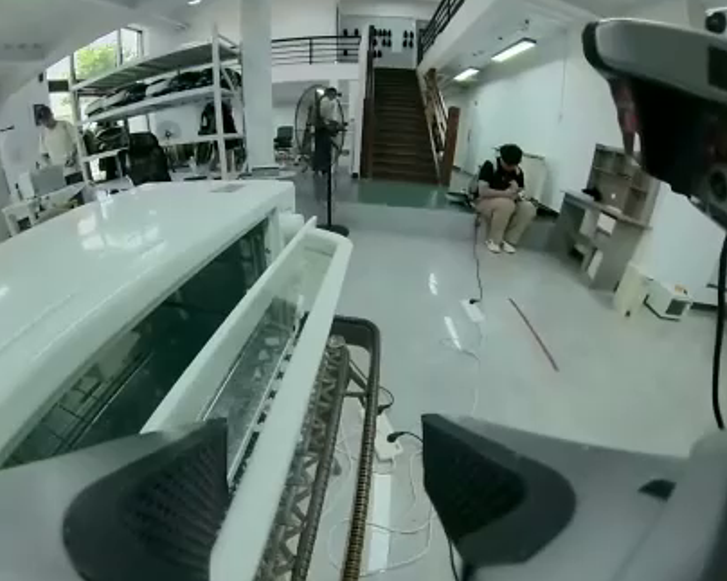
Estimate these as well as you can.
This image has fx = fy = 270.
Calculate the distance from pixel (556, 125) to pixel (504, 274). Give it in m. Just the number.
2.85

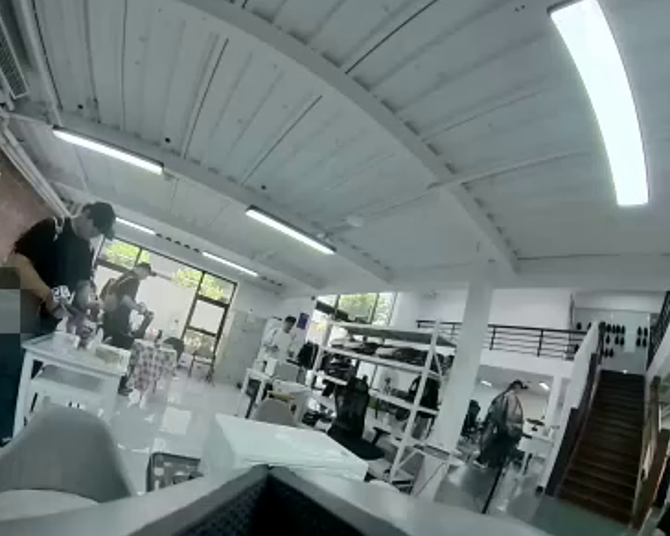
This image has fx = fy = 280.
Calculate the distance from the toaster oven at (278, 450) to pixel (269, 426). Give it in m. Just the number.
0.19

